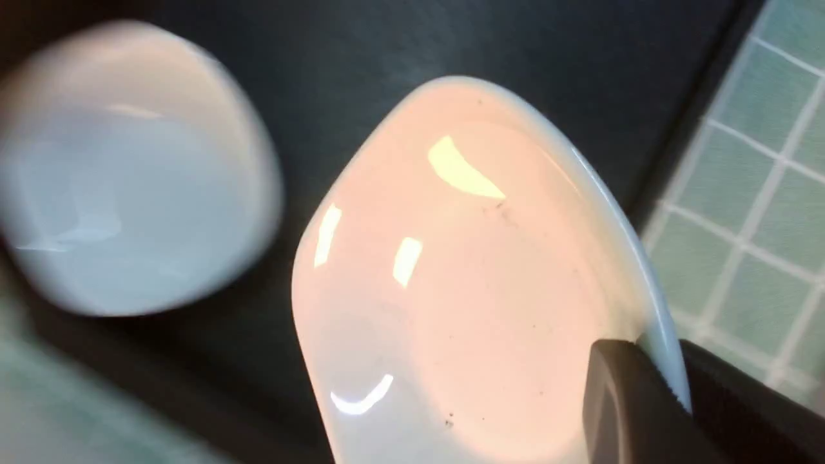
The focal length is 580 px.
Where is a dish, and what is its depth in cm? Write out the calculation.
Position in the image: (142, 194)
Edges: (73, 37), (184, 303)
Size in pixels = √((184 − 73)² + (303 − 37)²) = 288 px
Physical size ≈ 15.2 cm
Distance = focal length × physical size ÷ size in pixels = 580 × 15.2 ÷ 288 = 30.6 cm
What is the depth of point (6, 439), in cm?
31.9
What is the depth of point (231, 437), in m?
0.293
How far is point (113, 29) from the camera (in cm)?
31.0
